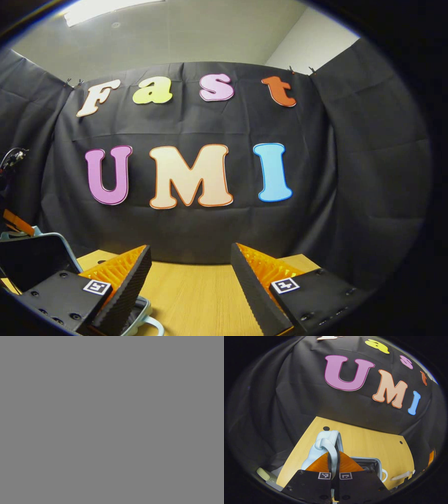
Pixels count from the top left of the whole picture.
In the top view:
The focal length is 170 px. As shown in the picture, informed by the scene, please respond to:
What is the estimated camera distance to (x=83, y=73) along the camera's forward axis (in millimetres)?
1358

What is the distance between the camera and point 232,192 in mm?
728

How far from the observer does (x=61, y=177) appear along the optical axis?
572 mm

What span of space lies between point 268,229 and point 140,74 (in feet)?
4.221

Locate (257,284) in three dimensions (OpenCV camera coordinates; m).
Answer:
(0.027, 0.083, 0.075)

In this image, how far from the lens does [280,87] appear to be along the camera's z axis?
0.894m

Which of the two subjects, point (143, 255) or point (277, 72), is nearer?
point (143, 255)

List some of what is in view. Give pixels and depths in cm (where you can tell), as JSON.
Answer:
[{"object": "raised lid", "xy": [31, 259]}, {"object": "table", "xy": [192, 297], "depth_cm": 37.7}]

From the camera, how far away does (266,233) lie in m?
0.708

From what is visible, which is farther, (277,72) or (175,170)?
(277,72)

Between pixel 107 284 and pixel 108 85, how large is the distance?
3.982 ft

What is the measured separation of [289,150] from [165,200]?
68.2 cm

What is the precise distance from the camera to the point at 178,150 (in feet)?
2.372

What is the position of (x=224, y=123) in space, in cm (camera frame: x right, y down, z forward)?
(0.9, -25.7, 79.7)

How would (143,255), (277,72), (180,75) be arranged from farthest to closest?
1. (277,72)
2. (180,75)
3. (143,255)

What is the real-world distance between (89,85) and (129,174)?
919mm

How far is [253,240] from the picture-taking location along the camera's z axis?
0.694 m

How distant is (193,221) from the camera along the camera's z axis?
2.211 ft
